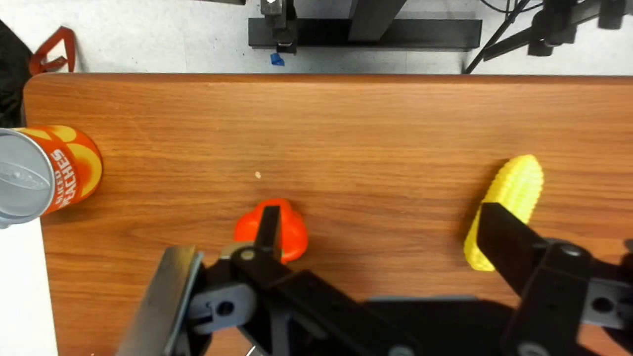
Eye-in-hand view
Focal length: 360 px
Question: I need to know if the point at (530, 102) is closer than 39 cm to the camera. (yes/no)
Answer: yes

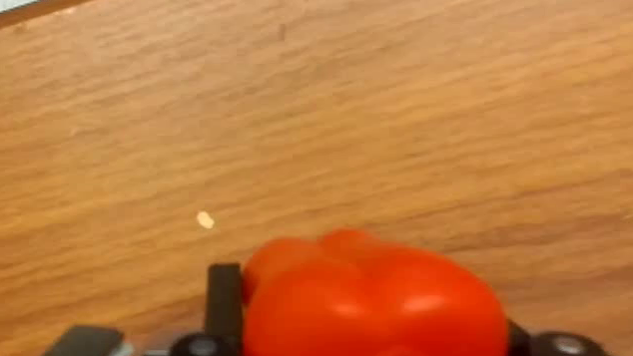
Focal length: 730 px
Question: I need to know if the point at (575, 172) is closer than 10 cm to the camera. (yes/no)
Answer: no

